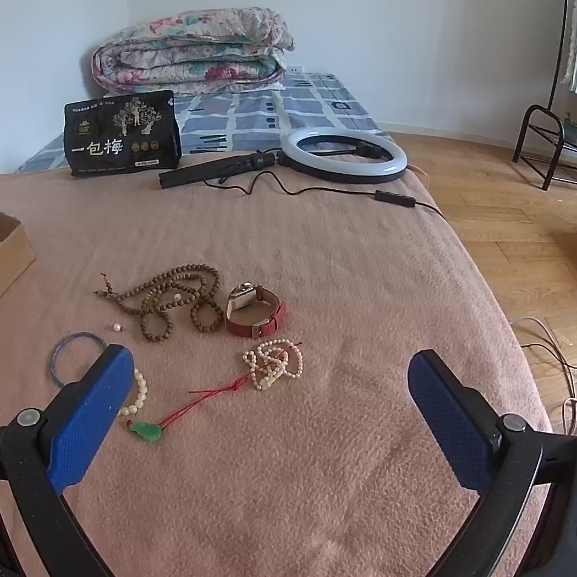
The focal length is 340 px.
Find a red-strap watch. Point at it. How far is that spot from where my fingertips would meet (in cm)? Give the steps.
Where the fingertips would meet: at (270, 342), depth ≈ 12.9 cm
Red-strap watch: at (263, 318), depth ≈ 34.5 cm
Ahead = object depth - fingertip depth = 34.5 - 12.9 = 21.6 cm
Right of the fingertips ≈ -0.5 cm
Down from the fingertips ≈ 3.5 cm
Straight-line distance = sqrt(ahead^2 + right^2 + down^2) = sqrt(21.6^2 + (-0.5)^2 + 3.5^2) = 21.9 cm
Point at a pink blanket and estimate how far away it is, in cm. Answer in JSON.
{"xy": [324, 477], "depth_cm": 21.9}
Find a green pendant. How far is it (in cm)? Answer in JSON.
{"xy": [150, 432], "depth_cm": 24.5}
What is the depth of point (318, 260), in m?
0.414
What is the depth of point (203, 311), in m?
0.352
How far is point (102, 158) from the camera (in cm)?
58.9
